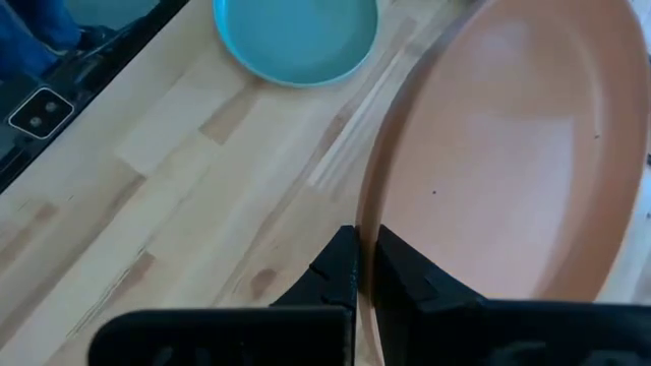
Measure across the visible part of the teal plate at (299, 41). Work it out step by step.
True size ~ 16.7 cm
Opposite edges: (225, 43), (372, 43)
Size in pixels = 372 - 225 = 147 px
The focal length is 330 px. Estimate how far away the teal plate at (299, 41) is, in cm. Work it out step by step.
Distance = focal length * true size / size in pixels = 330 * 16.7 / 147 = 37.5 cm
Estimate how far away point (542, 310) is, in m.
0.036
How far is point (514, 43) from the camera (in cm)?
13.3
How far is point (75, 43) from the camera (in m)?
0.327
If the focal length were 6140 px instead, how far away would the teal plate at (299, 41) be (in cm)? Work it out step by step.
Distance = focal length * true size / size in pixels = 6140 * 16.7 / 147 = 697.5 cm
